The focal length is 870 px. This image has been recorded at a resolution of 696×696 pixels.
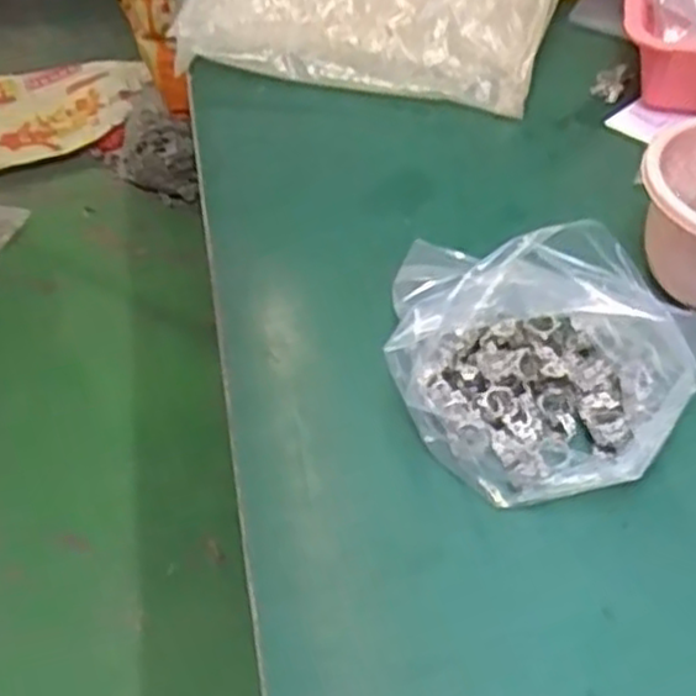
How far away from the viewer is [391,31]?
80.5 centimetres

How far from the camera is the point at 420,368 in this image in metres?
0.515

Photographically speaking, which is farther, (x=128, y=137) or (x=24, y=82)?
(x=24, y=82)

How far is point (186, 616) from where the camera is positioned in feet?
3.900

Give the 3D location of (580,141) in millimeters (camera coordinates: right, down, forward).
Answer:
(195, -174, 753)

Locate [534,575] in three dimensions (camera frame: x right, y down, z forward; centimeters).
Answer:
(10.0, 12.2, 47.0)

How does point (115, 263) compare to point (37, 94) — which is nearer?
point (115, 263)

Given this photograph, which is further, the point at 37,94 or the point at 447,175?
the point at 37,94

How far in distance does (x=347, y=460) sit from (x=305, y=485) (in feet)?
0.099

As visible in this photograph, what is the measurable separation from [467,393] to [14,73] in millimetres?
1822

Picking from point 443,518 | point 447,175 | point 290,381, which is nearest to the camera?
point 443,518

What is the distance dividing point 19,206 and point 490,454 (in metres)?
1.475

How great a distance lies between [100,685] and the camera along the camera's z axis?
1.136m

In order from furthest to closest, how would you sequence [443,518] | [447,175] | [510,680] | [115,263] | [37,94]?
[37,94] > [115,263] > [447,175] > [443,518] > [510,680]

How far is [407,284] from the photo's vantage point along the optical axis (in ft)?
2.010

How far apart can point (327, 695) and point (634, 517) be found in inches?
8.02

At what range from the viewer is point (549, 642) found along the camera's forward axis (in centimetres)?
44.3

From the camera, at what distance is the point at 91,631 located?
1.192m

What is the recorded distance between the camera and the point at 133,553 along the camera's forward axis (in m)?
1.275

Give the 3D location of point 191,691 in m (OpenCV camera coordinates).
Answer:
(-0.205, 0.452, 1.114)

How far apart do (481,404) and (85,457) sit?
1042mm

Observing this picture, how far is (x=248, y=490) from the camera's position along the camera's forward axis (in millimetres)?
499

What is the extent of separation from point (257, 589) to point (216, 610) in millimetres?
778
